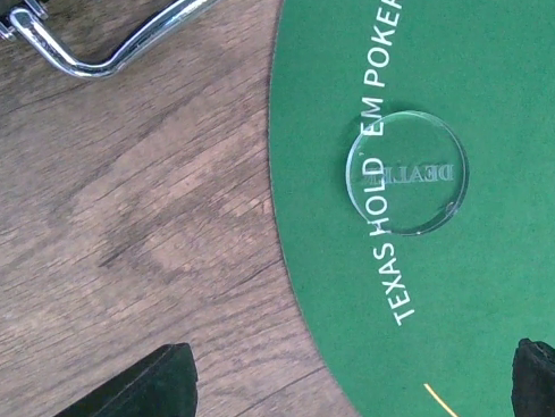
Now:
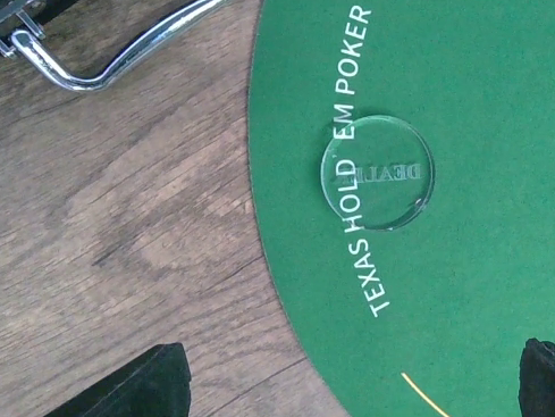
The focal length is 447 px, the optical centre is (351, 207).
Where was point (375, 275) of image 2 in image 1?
[400, 281]
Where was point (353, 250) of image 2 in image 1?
[378, 255]
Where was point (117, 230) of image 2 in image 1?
[126, 229]
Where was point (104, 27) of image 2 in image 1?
[113, 7]
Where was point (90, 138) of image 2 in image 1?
[97, 128]
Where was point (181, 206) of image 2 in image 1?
[194, 204]
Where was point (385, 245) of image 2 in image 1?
[411, 250]
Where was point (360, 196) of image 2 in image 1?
[387, 197]
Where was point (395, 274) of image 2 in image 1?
[421, 281]
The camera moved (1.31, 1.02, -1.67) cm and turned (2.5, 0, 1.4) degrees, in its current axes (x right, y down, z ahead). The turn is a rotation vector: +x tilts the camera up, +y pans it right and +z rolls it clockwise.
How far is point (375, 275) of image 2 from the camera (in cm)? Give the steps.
Match in image 1: (400, 281)
Lens distortion: small
Without the rotation = (400, 281) rotated by (-2.5, 0, -1.4) degrees = (402, 300)
Disparity in x = 402 - 375 = 27 px
Pixels from centre = 402 - 351 = 51 px
Depth = (focal length * move right - pixels from centre * move ahead) / disparity = (447 * 1.31 - 51 * (-1.67)) / 27 = (585.57 - (-85.17)) / 27 = 670.74 / 27 = 24.8 cm
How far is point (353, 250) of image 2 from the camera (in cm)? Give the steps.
Match in image 1: (378, 255)
Lens distortion: small
Without the rotation = (378, 255) rotated by (-2.5, 0, -1.4) degrees = (380, 274)
Disparity in x = 380 - 353 = 27 px
Pixels from centre = 380 - 351 = 29 px
Depth = (focal length * move right - pixels from centre * move ahead) / disparity = (447 * 1.31 - 29 * (-1.67)) / 27 = (585.57 - (-48.43)) / 27 = 634 / 27 = 23.5 cm
